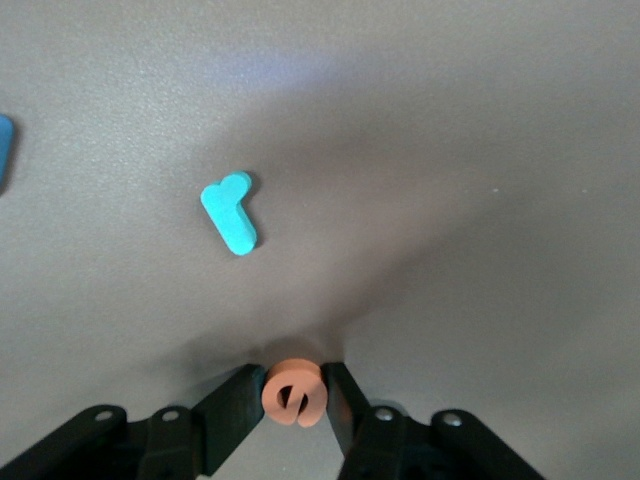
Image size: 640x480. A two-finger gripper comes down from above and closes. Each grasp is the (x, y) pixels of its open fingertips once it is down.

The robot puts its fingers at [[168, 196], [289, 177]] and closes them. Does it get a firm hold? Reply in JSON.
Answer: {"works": true}

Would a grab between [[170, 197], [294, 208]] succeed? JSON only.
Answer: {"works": true}

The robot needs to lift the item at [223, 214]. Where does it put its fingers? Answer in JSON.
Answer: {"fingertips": [[176, 214], [287, 209]]}

